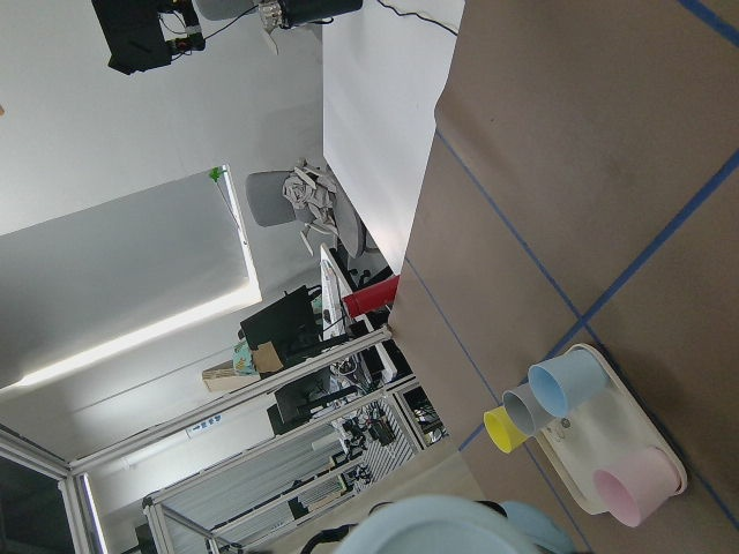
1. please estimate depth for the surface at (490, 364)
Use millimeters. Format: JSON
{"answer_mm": 1057}
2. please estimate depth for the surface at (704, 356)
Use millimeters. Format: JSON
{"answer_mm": 569}
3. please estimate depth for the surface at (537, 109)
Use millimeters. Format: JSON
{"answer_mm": 664}
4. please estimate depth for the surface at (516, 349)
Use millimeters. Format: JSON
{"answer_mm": 938}
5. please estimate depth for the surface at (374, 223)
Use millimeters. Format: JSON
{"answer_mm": 1680}
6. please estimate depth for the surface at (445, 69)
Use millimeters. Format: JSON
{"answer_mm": 1012}
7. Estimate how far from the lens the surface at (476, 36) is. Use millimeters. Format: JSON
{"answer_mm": 719}
